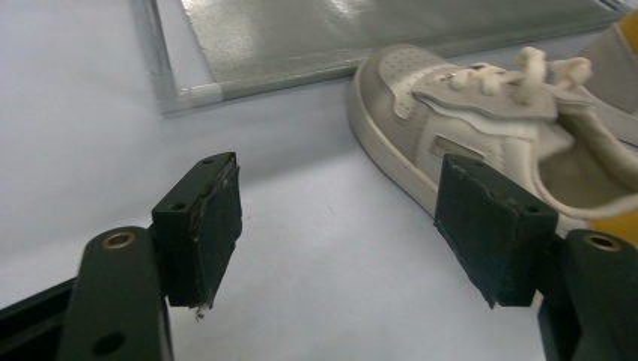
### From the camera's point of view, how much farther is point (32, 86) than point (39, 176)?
2.9 centimeters.

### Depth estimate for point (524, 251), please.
7.3 centimeters.

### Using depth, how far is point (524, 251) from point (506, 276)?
0.7 centimeters.

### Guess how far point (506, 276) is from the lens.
7.5 centimeters.

